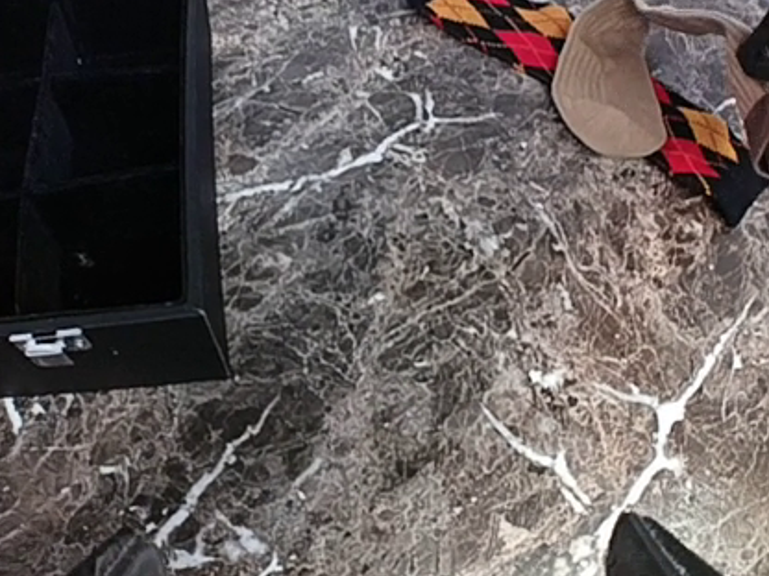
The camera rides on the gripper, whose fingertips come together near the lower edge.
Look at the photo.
Input: In the wrist view, how should the gripper be shifted to sit in line with the argyle sock @ (518, 30)?
[A] 10 cm right, then 4 cm up [B] 10 cm left, then 4 cm up [C] 10 cm left, then 4 cm down [D] 10 cm right, then 4 cm down
Output: A
Input: What is the remaining forward travel for the fingers to reach the bare marble?
[A] 20 cm [B] 43 cm
Output: A
Input: Is the bare marble further left than the gripper is?
[A] Yes [B] No
Output: B
